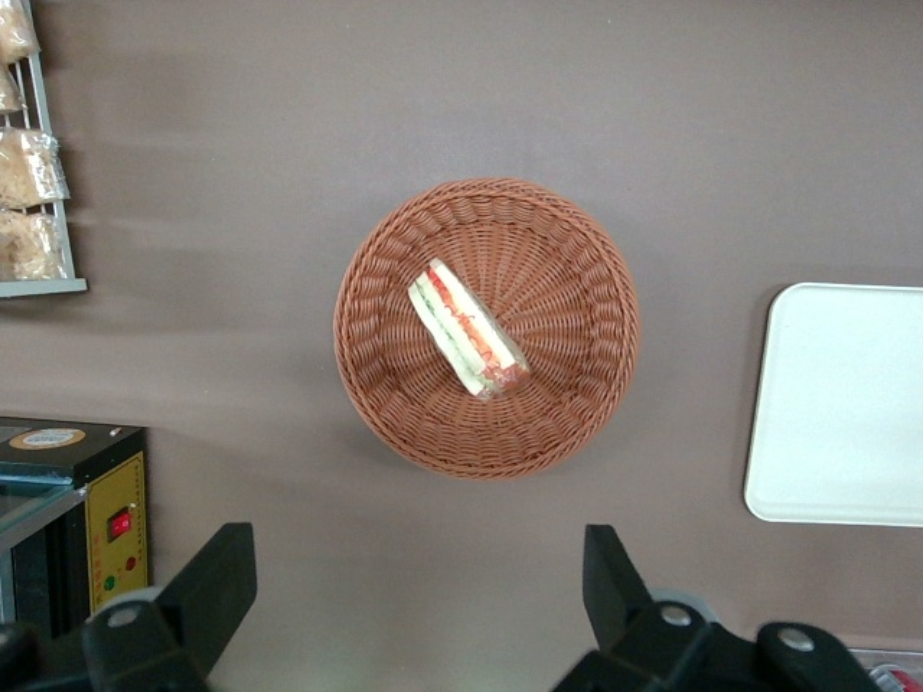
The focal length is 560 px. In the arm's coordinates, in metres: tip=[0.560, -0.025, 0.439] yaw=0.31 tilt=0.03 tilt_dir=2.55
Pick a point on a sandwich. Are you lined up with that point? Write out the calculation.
Sandwich: pixel (465, 332)
Going straight down, the gripper lands at: (455, 359)
Gap right in the picture ~ 0.009 m
Gap up in the picture ~ 0.022 m
Picture right, in the arm's axes = (cos(yaw), sin(yaw)) = (cos(0.31), sin(0.31)) = (0.952, 0.305)
Picture up, in the arm's axes = (-sin(yaw), cos(yaw)) = (-0.305, 0.952)
Move = gap right * picture right + gap up * picture up = 0.009 * (0.952, 0.305) + 0.022 * (-0.305, 0.952) = (0.002, 0.024) m
Target = tip + move = (0.560, -0.025) + (0.002, 0.024) = (0.562, -0.001) m
Distance to move = sqrt(0.002**2 + 0.024**2) = 0.024 m
Lined up (within 0.02 m)? 0.024 >= 0.02, so no
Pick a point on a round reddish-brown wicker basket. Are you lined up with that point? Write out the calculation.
Round reddish-brown wicker basket: pixel (390, 389)
Going straight down, the gripper lands at: (455, 359)
Gap right in the picture ~ -0.072 m
Gap up in the picture ~ -0.046 m
Picture right, in the arm's axes = (cos(yaw), sin(yaw)) = (cos(0.31), sin(0.31)) = (0.952, 0.305)
Picture up, in the arm's axes = (-sin(yaw), cos(yaw)) = (-0.305, 0.952)
Move = gap right * picture right + gap up * picture up = -0.072 * (0.952, 0.305) + (-0.046) * (-0.305, 0.952) = (-0.055, -0.066) m
Target = tip + move = (0.560, -0.025) + (-0.055, -0.066) = (0.505, -0.091) m
Distance to move = sqrt((-0.055)**2 + (-0.066)**2) = 0.086 m
Lined up (within 0.02 m)? 0.086 >= 0.02, so no
